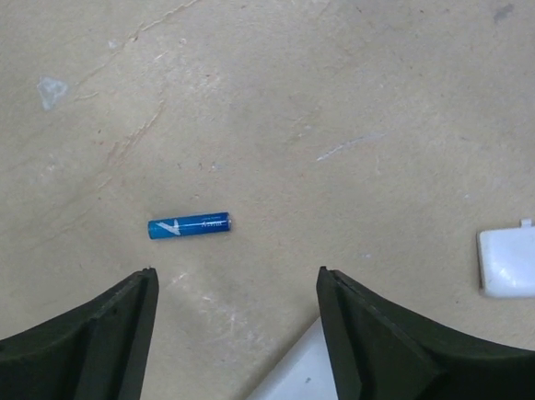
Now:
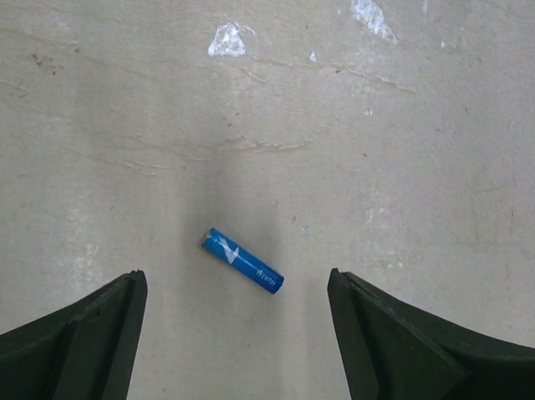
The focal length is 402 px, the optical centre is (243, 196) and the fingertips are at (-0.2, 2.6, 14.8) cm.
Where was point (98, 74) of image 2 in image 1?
out of view
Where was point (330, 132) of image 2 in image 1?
[169, 84]
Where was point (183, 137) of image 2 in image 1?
[81, 178]
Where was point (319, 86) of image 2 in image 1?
[134, 60]
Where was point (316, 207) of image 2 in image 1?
[208, 143]
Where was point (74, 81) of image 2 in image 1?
out of view
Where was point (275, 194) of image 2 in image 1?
[172, 160]
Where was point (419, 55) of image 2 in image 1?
out of view
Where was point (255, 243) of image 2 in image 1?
[187, 205]
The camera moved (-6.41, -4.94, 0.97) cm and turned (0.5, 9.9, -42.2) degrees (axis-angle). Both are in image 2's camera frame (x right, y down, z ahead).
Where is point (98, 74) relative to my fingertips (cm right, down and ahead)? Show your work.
In image 1: out of view, so can't triangulate
Depth by eye: about 18.8 cm
Right of the camera = (x - centre x) * depth / focal length = (98 - 243) * 18.8 / 402 = -6.8 cm
Down from the camera = (y - centre y) * depth / focal length = (74 - 196) * 18.8 / 402 = -5.7 cm
Offset = (right, down, depth) - fingertips = (-6.8, -5.7, 18.8) - (-0.2, 2.6, 14.8) = (-6.6, -8.3, 4.0) cm
Would the fingertips close on that exact spot? no
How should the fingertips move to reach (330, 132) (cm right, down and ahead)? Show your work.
In image 1: (169, 84)
Lens distortion: small
Without the rotation = (169, 84) rotated by (-0.5, -9.9, 42.2) degrees = (199, 39)
Parallax in x = 199 - 330 = -131 px
Pixels from centre = 199 - 243 = -44 px
Depth = (focal length * move right - pixels from centre * move ahead) / parallax = (402 * (-6.41) - (-44) * 0.97) / (-131) = (-2576.82 - (-42.68)) / (-131) = -2534.14 / (-131) = 19.3 cm
Right of the camera = (x - centre x) * depth / focal length = (330 - 243) * 19.3 / 402 = 4.2 cm
Down from the camera = (y - centre y) * depth / focal length = (132 - 196) * 19.3 / 402 = -3.1 cm
Offset = (right, down, depth) - fingertips = (4.2, -3.1, 19.3) - (-0.2, 2.6, 14.8) = (4.4, -5.7, 4.5) cm
Would the fingertips close on that exact spot? no
